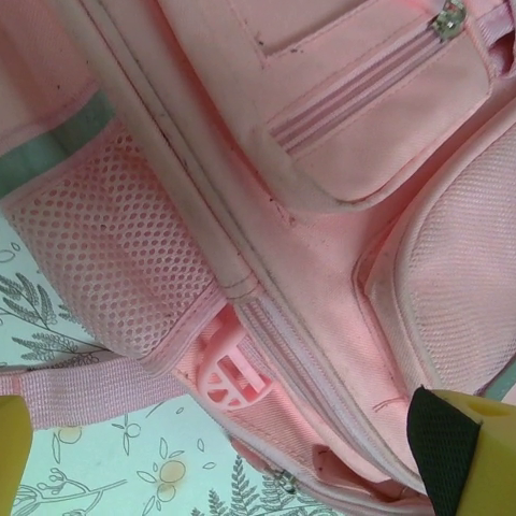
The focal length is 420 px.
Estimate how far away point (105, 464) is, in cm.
18.9
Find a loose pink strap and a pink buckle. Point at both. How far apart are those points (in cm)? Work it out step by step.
Loose pink strap: at (70, 389), depth ~ 18.3 cm
Pink buckle: at (238, 371), depth ~ 16.2 cm
Offset in the image plane ~ 7.3 cm
Depth offset = 18.3 - 16.2 = 2.1 cm
Straight-line distance = sqrt(offset in the image plane**2 + depth offset**2) = sqrt(7.3**2 + 2.1**2) = 7.6 cm
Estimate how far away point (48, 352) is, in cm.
17.9
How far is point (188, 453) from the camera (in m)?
0.206
